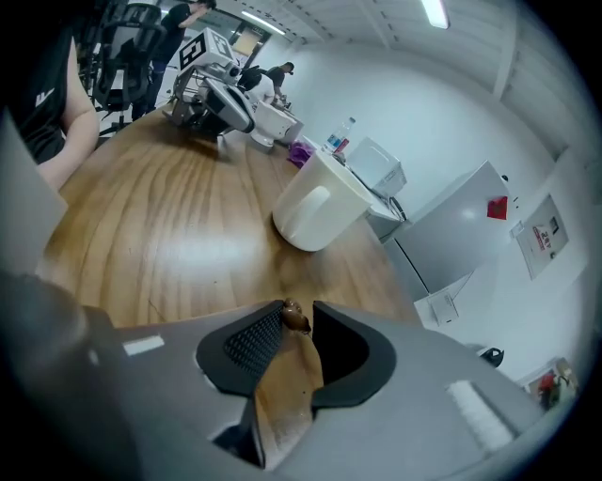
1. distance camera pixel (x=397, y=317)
It's roughly 0.211 m from the lens.
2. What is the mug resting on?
The mug is resting on the table.
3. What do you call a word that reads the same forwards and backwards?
A palindrome
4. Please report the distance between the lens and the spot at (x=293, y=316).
Roughly 0.105 m.
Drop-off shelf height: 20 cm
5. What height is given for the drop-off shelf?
The drop-off shelf height is given as 20 cm.
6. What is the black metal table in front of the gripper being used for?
The table in front of the gripper isn't black metal; it has a light brown wood-grain top.
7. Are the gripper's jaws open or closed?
The gripper is slightly open, with a small gap between its jaws.
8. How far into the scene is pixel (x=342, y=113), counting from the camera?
Looks like 1.645 m.
